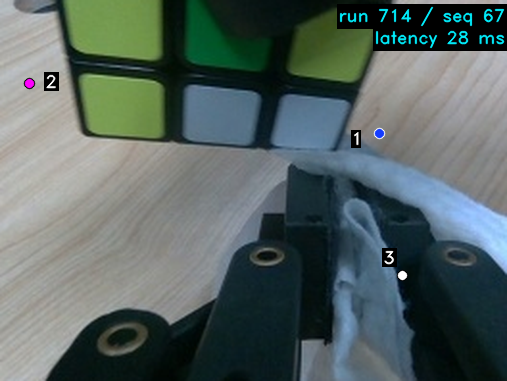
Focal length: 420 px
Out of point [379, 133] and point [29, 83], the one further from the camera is point [29, 83].
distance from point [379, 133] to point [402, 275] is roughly 15.0cm
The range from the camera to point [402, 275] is 7.5cm.
